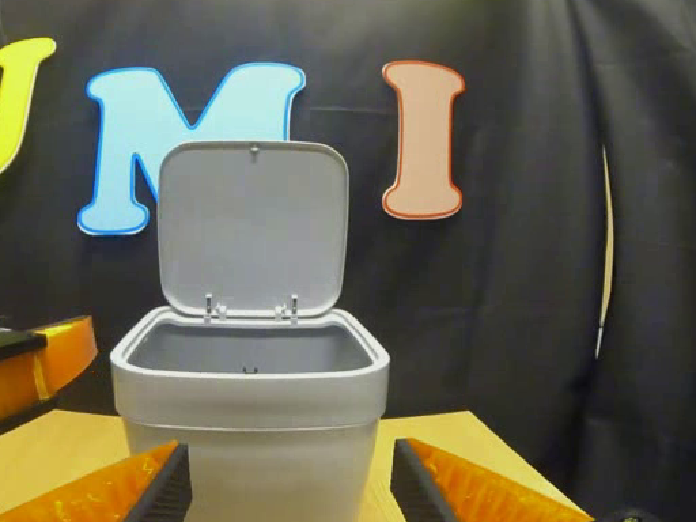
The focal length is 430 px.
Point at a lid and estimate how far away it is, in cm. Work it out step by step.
Pixel: (249, 192)
Endpoints: (158, 229), (345, 229)
Apparent size = 345 - 158 = 187 px
Real size ≈ 19.1 cm
Depth = focal length × real size / apparent size = 430 × 19.1 / 187 = 43.9 cm
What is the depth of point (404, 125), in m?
0.646
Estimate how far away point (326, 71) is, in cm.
61.8
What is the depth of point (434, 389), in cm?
75.6
